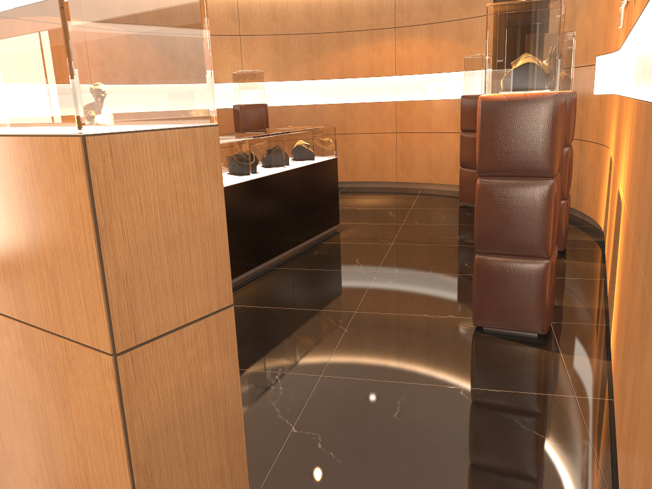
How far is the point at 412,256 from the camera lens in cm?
548

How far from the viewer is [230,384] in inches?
66.0

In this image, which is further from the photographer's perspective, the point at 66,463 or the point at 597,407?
the point at 597,407

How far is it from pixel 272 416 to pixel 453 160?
699cm

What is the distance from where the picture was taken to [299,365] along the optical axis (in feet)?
10.9

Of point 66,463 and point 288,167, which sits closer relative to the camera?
point 66,463

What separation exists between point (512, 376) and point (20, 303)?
2473 millimetres

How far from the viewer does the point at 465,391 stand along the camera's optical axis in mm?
2953

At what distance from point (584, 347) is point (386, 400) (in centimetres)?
136

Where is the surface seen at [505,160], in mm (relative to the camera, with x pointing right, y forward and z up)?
(1066, 3346, 496)

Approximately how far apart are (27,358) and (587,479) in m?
2.09

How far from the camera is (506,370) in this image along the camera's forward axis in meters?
3.16

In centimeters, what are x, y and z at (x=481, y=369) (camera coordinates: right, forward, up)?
(87, 318, -70)

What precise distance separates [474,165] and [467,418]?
5.41 meters

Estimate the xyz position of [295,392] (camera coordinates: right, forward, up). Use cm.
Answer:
(-16, 301, -79)

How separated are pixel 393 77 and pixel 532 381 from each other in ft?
23.5

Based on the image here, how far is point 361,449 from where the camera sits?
250 cm

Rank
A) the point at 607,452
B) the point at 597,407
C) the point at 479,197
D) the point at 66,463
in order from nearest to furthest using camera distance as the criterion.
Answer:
the point at 66,463, the point at 607,452, the point at 597,407, the point at 479,197

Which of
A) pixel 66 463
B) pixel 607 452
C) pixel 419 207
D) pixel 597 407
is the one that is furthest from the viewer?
pixel 419 207

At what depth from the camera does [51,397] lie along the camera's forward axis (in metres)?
1.58

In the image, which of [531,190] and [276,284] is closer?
[531,190]

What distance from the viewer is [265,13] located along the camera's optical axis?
365 inches

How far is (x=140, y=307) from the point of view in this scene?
1.38m
